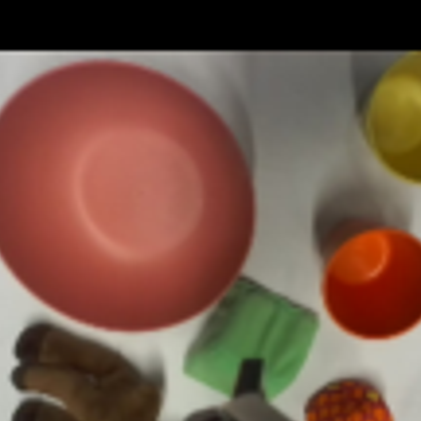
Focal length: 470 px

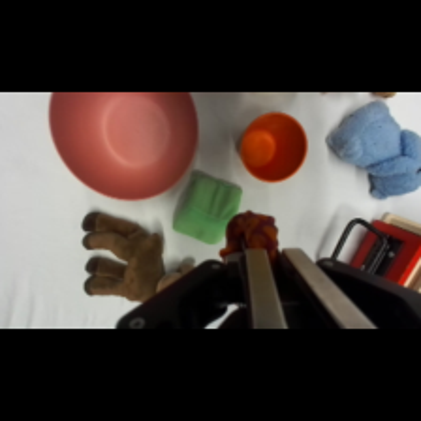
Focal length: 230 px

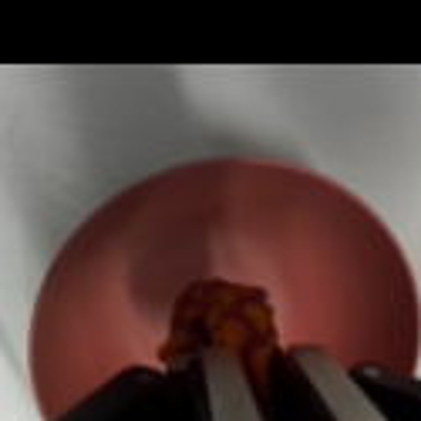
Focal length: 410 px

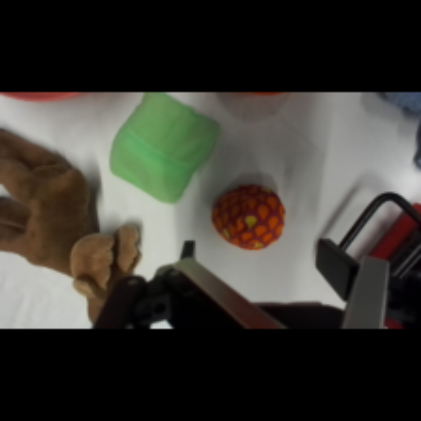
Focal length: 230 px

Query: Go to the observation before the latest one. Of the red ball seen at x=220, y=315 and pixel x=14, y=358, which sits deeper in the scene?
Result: pixel x=14, y=358
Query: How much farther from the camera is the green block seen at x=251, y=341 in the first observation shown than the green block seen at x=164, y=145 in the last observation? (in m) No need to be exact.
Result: 0.16 m
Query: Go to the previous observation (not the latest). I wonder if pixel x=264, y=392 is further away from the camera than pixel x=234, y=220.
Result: no
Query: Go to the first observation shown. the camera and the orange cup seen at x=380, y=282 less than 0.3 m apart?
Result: no
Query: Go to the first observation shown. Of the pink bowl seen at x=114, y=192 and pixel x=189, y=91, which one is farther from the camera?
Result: the pink bowl seen at x=114, y=192
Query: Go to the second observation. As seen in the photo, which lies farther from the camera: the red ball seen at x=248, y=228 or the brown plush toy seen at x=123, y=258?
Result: the brown plush toy
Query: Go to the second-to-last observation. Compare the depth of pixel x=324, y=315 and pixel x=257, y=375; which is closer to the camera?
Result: pixel x=257, y=375
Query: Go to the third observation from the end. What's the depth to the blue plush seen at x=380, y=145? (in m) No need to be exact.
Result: approx. 0.30 m
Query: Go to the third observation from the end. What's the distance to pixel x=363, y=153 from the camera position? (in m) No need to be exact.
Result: approx. 0.30 m
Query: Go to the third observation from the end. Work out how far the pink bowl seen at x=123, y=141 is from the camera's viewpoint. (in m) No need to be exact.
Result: approx. 0.33 m
